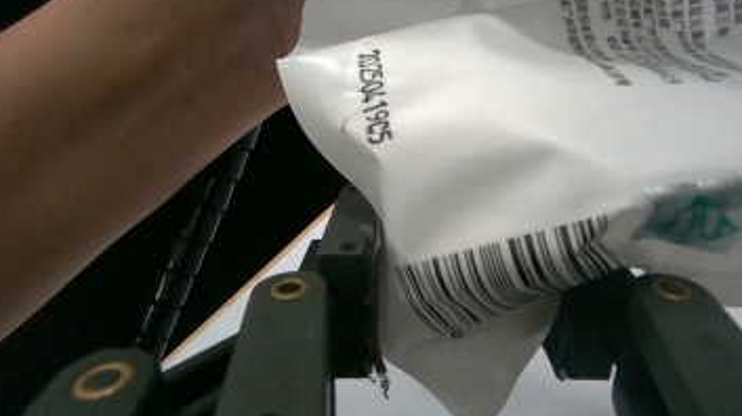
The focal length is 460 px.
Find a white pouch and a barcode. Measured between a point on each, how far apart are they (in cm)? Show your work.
White pouch: pixel (572, 137), depth: about 7.2 cm
Barcode: pixel (471, 284), depth: about 7.4 cm
Difference in the image plane: about 2.8 cm
Depth difference = 7.4 - 7.2 = 0.2 cm
Distance = sqrt(difference in the image plane^2 + depth difference^2) = sqrt(2.8^2 + 0.2^2) = 2.8 cm
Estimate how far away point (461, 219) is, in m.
0.075
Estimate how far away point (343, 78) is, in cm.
8.3
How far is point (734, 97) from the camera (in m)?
0.073
